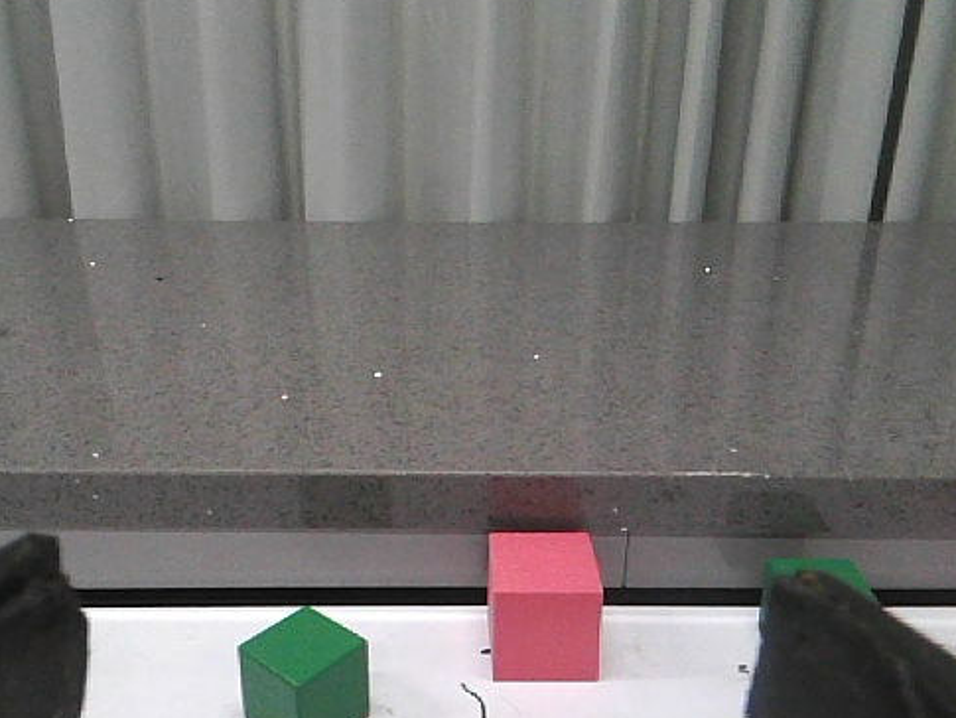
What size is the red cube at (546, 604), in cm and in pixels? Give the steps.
Real size ≈ 8.1 cm
Opposite edges: (546, 533), (546, 679)
Size in pixels = 679 − 533 = 146 px
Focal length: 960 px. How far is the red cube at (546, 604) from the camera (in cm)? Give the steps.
Depth = focal length × real size ÷ size in pixels = 960 × 8.1 ÷ 146 = 53.3 cm
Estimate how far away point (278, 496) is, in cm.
57.4
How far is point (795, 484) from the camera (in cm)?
56.5
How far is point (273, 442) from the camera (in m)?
0.60
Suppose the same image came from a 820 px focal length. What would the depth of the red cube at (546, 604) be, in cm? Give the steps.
Depth = focal length × real size ÷ size in pixels = 820 × 8.1 ÷ 146 = 45.5 cm
